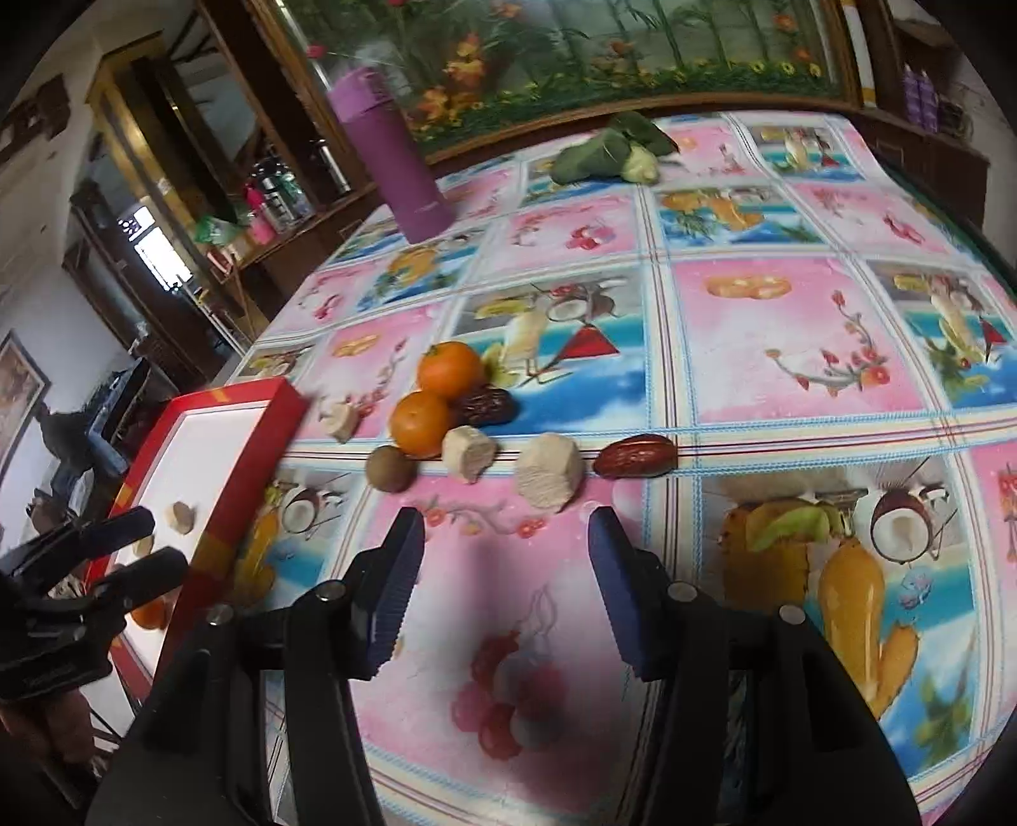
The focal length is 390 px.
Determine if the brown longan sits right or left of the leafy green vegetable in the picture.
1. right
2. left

2.

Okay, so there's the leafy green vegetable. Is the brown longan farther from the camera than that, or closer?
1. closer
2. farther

1.

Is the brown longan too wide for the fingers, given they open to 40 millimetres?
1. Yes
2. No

2.

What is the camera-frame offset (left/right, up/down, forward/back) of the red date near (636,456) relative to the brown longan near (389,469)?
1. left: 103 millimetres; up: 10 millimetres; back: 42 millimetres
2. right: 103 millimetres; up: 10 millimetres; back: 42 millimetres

2.

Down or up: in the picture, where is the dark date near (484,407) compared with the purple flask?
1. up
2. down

2.

